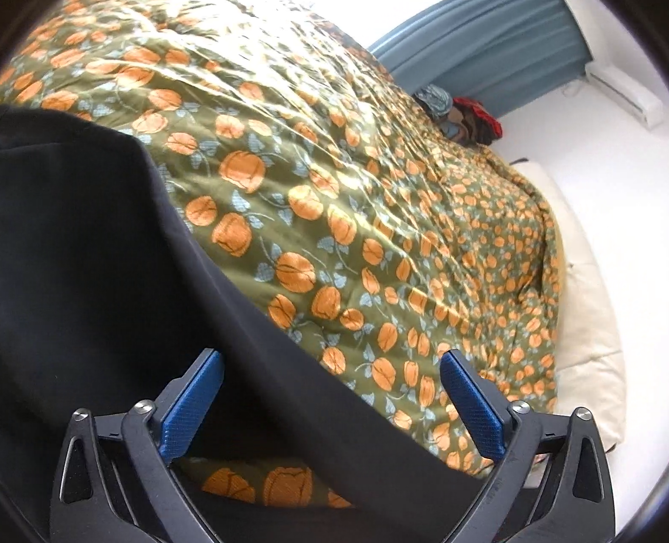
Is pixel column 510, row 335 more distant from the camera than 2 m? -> nope
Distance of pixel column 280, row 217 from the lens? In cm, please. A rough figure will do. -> 24 cm or so.
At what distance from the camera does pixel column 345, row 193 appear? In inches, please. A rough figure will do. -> It's about 13 in away.
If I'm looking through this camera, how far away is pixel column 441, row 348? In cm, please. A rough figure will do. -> It's 39 cm away.
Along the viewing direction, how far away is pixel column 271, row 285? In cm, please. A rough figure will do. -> It's about 21 cm away.
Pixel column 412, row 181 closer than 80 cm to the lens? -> yep
